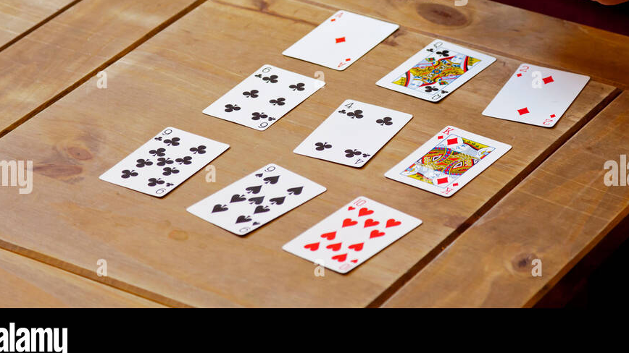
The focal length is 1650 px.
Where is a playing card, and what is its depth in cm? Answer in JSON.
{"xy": [256, 200], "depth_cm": 122.2}
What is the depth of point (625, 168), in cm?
125.8
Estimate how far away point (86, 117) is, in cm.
131.5
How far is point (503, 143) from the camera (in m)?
1.285
